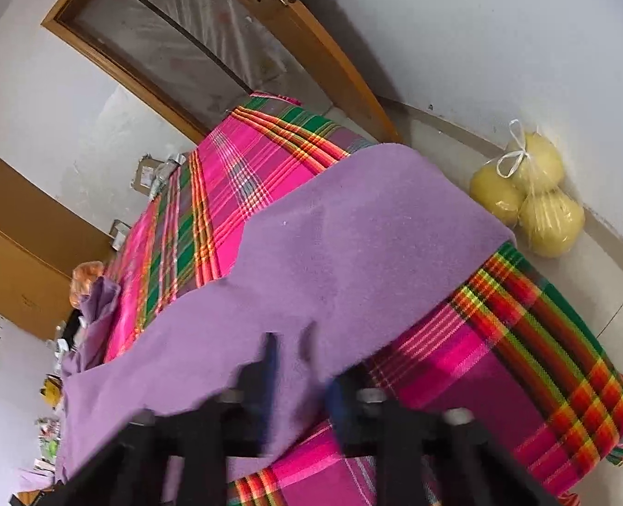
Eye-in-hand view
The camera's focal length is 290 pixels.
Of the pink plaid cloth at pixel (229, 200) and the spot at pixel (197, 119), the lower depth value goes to the pink plaid cloth at pixel (229, 200).
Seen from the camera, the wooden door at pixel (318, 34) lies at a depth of 74.3 centimetres.
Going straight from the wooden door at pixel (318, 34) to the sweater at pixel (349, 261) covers 95.5 centimetres.
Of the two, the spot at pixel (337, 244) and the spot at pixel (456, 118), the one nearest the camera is the spot at pixel (337, 244).
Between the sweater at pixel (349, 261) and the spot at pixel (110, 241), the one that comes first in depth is the sweater at pixel (349, 261).
